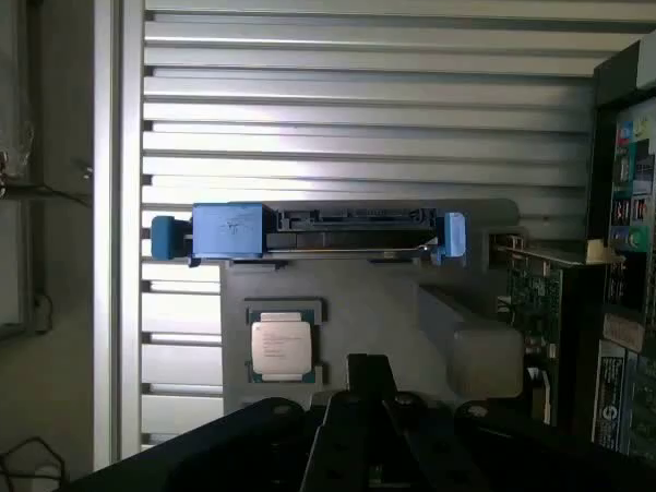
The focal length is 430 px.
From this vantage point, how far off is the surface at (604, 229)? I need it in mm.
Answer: 292 mm.
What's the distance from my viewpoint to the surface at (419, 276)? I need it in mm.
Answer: 310 mm.
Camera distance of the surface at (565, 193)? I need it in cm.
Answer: 31 cm.
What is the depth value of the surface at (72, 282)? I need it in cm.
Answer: 116 cm.
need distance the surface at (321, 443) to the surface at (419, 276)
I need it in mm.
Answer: 234 mm.
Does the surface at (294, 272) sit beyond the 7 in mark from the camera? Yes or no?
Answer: Yes.
